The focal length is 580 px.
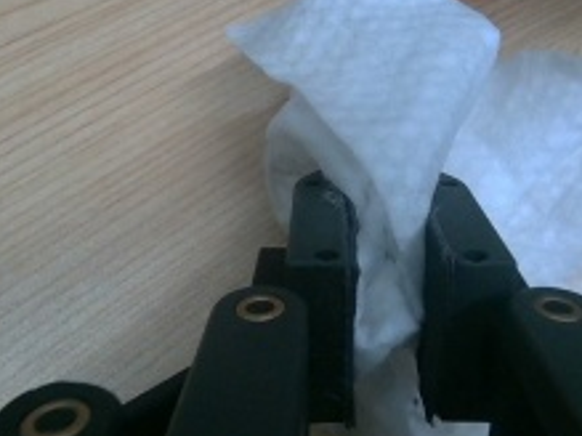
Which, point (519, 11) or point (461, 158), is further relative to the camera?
point (519, 11)

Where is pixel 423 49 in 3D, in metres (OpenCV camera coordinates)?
(0.019, -0.025, 0.083)

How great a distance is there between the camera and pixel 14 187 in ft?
0.381

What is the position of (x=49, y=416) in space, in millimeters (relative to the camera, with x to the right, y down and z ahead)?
(-24, 20, 59)

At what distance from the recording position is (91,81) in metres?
0.126

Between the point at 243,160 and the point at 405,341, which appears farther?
the point at 243,160

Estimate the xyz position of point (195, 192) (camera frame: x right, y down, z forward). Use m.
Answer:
(-0.019, -0.005, 0.117)

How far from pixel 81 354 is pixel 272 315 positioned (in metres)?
0.054

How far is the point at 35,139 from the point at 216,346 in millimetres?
80

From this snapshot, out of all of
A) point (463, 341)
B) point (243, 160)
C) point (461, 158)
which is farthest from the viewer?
point (243, 160)

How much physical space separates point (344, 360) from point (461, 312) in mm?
15

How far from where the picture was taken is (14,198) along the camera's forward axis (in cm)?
11.5

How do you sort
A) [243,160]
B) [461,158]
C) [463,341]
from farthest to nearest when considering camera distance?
[243,160], [461,158], [463,341]

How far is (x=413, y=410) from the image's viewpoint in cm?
8.1

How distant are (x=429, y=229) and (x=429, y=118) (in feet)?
0.050

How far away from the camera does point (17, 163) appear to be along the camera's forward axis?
118 millimetres

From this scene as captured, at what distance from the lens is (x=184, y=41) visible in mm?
131

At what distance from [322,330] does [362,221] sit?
0.057 ft

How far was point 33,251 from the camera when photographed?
111 mm

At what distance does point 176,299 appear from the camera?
0.108 meters

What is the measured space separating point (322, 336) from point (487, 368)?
2.1cm

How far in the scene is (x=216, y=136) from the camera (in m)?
0.122
